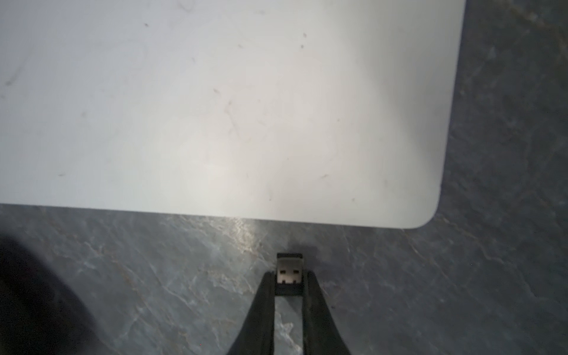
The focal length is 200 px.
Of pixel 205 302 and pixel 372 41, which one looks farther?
pixel 205 302

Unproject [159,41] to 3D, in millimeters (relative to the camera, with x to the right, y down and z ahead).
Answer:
(-49, -48, 78)

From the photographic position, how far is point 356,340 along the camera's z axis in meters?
0.10

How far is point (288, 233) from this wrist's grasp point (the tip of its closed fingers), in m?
0.02

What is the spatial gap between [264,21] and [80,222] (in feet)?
0.44

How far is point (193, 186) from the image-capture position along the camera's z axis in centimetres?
8.5

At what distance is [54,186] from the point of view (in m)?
0.09

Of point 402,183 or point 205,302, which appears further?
point 205,302

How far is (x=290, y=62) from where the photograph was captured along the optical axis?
0.07m

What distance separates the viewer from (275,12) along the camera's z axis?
0.236 ft

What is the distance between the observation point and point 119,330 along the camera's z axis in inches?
4.58

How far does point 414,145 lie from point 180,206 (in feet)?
0.32

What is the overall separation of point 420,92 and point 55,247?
195mm

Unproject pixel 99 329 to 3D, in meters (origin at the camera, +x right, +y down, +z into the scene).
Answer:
(-0.110, 0.087, 0.118)

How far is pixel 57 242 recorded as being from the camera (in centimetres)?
11.1

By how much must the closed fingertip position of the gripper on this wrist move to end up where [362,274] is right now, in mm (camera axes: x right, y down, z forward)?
(37, -5, 1)

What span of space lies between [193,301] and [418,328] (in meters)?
0.12

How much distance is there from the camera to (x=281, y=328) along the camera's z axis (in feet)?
0.34

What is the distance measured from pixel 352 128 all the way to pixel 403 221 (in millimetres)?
39

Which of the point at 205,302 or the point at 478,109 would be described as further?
the point at 205,302

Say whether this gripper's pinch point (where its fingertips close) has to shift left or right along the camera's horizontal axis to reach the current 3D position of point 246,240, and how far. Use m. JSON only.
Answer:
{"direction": "left", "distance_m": 0.020}

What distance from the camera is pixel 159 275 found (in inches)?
4.24

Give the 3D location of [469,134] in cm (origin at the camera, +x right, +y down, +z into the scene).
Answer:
(7.6, -1.5, 8.3)

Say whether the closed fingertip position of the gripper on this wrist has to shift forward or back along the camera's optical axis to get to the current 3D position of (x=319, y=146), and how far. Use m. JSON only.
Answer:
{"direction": "back", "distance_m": 0.018}
